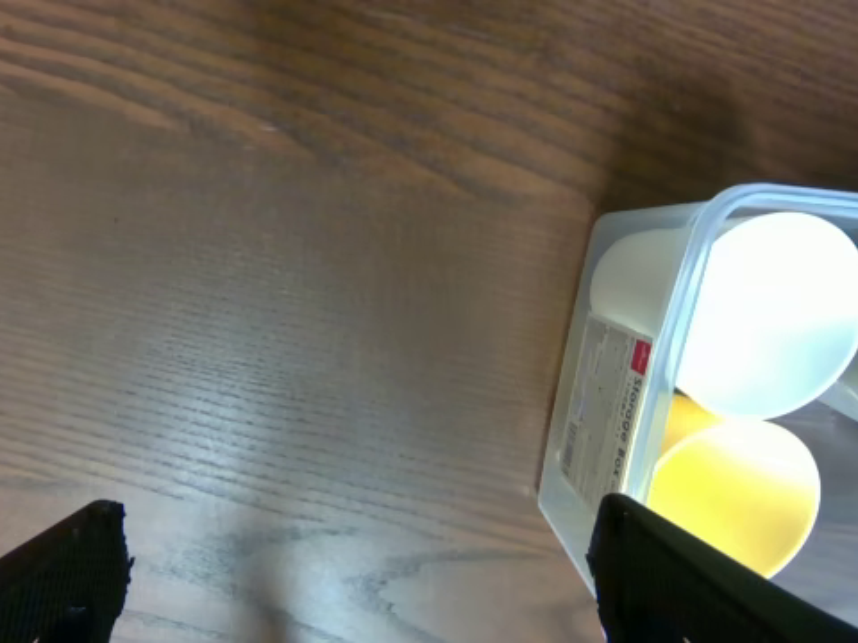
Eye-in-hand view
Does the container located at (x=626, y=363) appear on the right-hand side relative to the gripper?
yep

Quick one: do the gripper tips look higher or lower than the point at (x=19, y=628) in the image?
higher

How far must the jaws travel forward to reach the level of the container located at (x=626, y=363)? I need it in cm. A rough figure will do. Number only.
13

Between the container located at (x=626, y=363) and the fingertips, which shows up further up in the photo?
the container located at (x=626, y=363)

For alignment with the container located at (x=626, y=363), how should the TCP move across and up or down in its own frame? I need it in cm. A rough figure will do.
11 right, then 4 down

